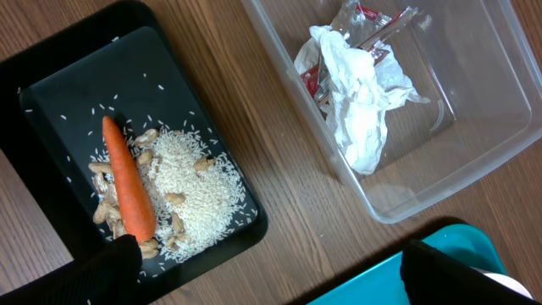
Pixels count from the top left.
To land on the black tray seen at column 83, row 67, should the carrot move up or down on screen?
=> up
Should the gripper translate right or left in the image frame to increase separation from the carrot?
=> right
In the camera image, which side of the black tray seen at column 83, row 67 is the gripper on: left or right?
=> right
